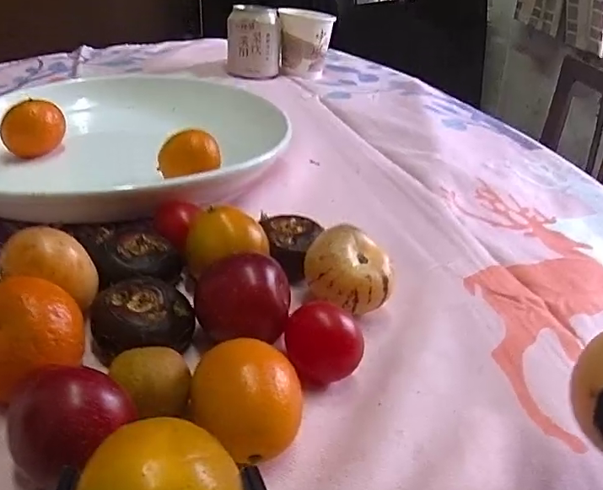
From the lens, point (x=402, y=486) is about 153 mm away.
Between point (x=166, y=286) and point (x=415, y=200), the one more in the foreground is point (x=166, y=286).
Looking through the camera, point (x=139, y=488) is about 82 mm away.
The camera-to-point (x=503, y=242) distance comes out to 327 mm.
